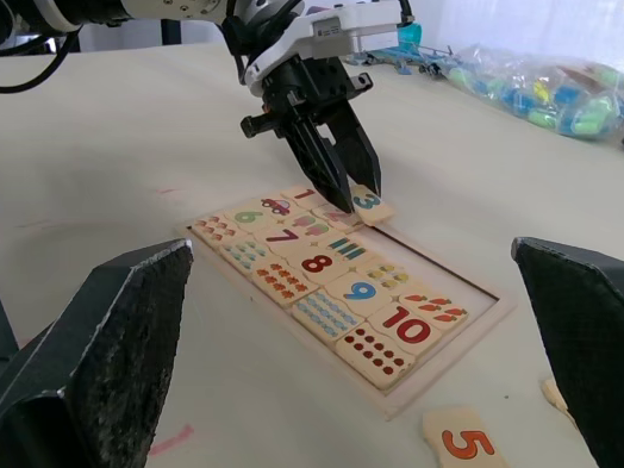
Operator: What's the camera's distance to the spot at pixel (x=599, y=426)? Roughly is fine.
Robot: 7 cm
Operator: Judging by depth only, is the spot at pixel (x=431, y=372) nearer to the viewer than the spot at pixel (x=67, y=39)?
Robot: Yes
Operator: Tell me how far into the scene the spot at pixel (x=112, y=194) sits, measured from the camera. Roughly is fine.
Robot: 36 cm
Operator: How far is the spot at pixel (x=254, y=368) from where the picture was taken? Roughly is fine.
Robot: 23 cm
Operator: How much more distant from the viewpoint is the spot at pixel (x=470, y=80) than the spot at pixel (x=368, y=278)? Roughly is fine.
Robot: 41 cm
